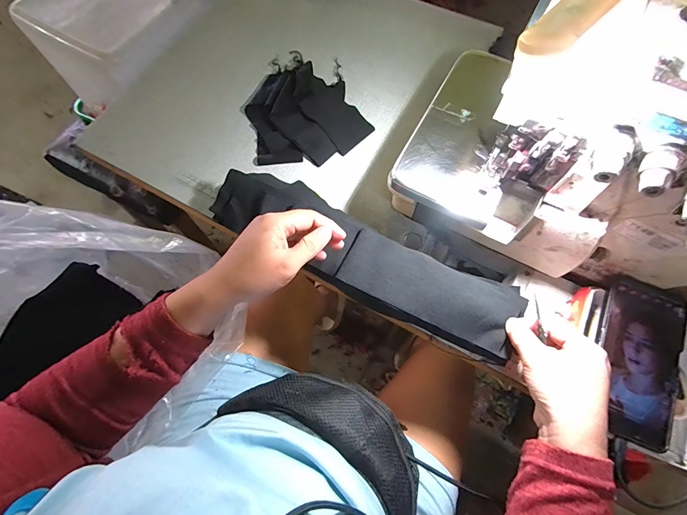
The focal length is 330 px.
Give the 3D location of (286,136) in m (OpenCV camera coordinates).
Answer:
(-0.084, -0.179, 0.488)

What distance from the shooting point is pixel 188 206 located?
475 mm

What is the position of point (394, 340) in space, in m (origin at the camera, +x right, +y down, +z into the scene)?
(0.163, 0.266, 1.055)

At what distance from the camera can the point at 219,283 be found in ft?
0.937

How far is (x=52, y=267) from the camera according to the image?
0.590m

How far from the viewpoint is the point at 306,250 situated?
0.986 ft

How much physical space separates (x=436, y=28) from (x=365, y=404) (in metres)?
0.585

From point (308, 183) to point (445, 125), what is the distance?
199mm

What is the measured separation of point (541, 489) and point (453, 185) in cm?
27.1

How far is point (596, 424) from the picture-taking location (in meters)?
0.249

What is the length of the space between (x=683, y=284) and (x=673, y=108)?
21.5 centimetres

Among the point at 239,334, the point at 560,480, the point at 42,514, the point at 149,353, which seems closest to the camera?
the point at 42,514

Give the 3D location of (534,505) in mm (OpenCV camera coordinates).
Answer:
(146, 190, 253)

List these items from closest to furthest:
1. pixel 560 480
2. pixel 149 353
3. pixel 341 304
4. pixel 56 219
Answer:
pixel 560 480 → pixel 149 353 → pixel 56 219 → pixel 341 304

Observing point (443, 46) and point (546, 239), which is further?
point (443, 46)

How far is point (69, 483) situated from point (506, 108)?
16.35 inches

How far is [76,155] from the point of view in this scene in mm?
820

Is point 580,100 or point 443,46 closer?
point 580,100

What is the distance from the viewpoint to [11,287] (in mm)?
548

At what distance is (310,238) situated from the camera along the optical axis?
0.308m

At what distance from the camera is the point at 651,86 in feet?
0.756

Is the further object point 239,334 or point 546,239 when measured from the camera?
point 239,334

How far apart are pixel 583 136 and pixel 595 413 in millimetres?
217
